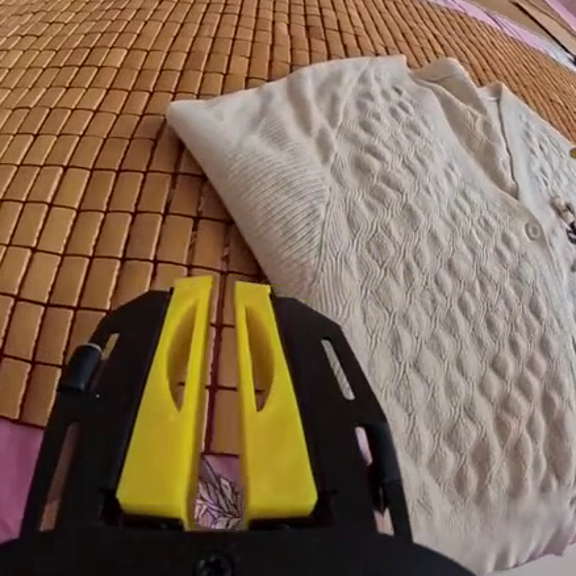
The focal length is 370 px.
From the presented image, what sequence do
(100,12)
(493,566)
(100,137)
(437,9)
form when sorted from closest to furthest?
(493,566) < (100,137) < (100,12) < (437,9)

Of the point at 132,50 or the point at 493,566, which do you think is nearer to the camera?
the point at 493,566

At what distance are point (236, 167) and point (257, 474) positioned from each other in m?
0.258

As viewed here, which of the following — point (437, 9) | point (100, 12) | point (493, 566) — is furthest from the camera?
point (437, 9)

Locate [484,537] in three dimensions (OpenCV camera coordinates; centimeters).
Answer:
(15.7, 18.7, 22.8)

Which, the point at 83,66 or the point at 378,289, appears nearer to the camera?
the point at 378,289

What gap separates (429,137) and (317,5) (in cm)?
35.9

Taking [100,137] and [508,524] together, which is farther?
[100,137]

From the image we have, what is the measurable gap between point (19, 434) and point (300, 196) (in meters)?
0.268

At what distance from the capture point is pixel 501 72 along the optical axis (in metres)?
0.582

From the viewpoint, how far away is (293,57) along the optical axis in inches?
16.80

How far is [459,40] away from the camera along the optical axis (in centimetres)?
60.9

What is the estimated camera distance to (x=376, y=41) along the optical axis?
19.92 inches

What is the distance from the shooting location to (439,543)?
0.717 feet

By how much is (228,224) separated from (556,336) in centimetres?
32.6

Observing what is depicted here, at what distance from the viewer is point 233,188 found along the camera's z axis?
281 millimetres

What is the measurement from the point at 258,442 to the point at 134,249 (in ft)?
0.742

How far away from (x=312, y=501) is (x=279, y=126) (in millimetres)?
317

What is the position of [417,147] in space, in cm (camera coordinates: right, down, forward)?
(13.8, -14.3, 36.1)

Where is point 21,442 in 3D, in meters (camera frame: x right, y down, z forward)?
(-0.172, 0.106, 0.192)

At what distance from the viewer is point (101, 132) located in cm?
30.8

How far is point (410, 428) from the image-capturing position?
0.800 feet

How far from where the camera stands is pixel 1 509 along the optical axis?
171 millimetres
